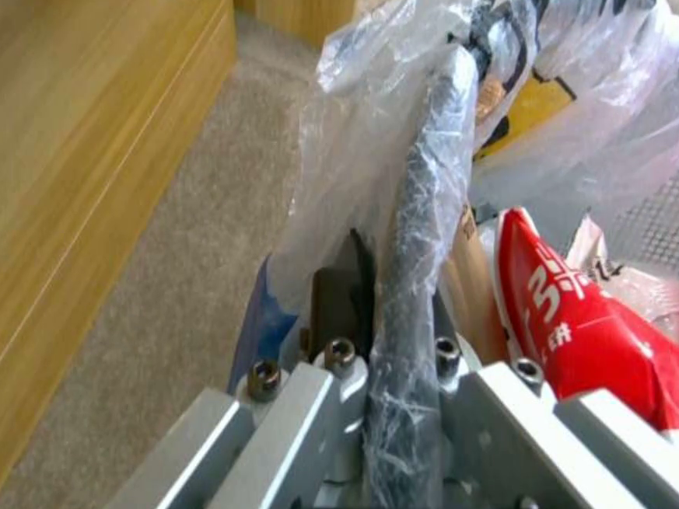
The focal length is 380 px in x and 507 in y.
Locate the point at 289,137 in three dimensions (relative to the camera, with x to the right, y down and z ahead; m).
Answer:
(-0.071, -0.125, 0.541)

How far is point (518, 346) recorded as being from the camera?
0.423ft

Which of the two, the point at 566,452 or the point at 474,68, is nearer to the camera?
the point at 566,452

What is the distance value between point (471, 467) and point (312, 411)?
0.04 m

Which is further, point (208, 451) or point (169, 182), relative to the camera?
point (169, 182)

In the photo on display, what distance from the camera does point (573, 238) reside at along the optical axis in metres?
0.18

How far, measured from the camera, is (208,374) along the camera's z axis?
401 mm

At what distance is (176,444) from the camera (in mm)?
73

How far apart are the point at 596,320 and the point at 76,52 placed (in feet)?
1.74

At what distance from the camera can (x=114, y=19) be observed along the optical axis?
0.46 metres

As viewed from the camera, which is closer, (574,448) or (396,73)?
(574,448)

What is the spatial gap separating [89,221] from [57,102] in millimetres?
122

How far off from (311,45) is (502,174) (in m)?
0.51

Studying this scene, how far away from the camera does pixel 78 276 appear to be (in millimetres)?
363

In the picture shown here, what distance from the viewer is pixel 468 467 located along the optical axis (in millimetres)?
89

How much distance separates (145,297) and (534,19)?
41.8 centimetres

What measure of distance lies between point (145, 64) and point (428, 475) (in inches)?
18.83

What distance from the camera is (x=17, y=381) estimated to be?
32.1 centimetres

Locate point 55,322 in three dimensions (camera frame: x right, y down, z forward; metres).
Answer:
(-0.268, 0.048, 0.349)

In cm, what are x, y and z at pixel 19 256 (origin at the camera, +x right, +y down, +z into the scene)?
(-28.8, 0.1, 33.2)

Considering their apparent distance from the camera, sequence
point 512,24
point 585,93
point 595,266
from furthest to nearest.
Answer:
1. point 595,266
2. point 585,93
3. point 512,24

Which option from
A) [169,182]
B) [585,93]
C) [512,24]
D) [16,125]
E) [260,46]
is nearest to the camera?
[512,24]

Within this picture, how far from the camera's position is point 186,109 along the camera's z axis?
1.566ft
